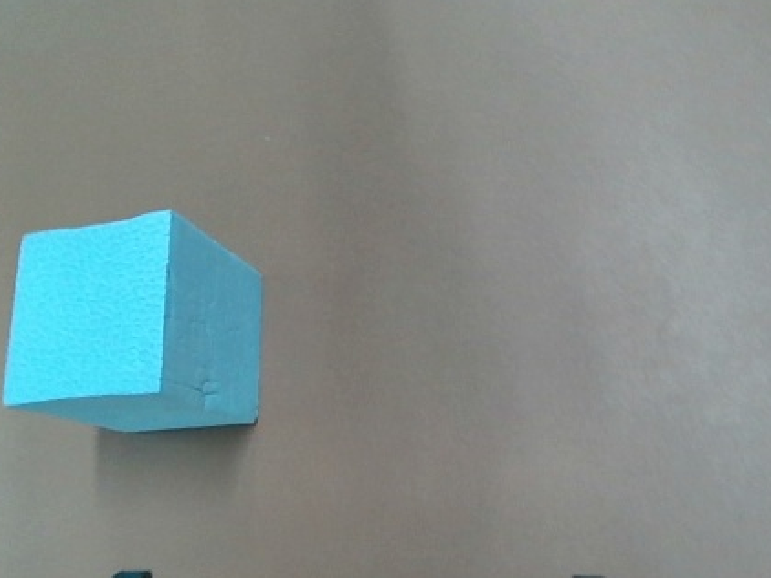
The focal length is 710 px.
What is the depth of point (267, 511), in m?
0.256
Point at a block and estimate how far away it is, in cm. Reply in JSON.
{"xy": [137, 311], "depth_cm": 21.7}
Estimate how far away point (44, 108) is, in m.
0.340
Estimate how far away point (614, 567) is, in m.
0.220
